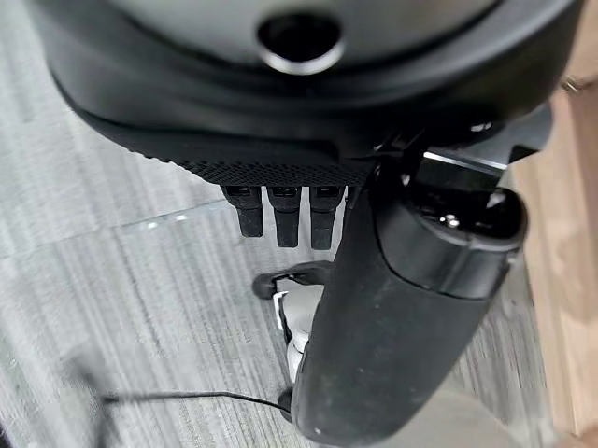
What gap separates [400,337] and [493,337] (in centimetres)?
74.3

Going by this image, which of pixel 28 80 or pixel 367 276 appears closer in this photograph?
pixel 367 276

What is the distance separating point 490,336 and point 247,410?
1.825 feet

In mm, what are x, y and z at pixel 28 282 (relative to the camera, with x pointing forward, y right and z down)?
(510, -514, 85)

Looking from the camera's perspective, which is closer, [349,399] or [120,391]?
[349,399]

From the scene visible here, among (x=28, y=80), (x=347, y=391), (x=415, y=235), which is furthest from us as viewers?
(x=28, y=80)

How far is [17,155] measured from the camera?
494mm

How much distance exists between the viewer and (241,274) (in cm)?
56.1

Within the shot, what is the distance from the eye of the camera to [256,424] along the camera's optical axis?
583 millimetres

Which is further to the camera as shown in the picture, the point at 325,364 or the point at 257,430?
the point at 257,430

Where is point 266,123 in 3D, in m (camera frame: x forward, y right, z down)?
(0.053, -0.009, -0.021)

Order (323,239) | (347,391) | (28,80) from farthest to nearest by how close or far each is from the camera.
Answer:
(28,80)
(323,239)
(347,391)

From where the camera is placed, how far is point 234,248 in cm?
55.7

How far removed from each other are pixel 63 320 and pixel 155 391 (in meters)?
0.214

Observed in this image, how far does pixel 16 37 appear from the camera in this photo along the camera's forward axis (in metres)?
0.482

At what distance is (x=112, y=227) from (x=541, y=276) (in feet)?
2.873

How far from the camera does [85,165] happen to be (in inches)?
20.13

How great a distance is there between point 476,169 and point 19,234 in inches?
28.09

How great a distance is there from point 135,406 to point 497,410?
786 mm

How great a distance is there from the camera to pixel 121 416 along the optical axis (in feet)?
1.785

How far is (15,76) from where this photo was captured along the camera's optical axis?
485mm

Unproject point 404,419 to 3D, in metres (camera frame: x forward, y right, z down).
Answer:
(0.078, 0.024, 0.050)

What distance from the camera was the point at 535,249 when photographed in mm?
618
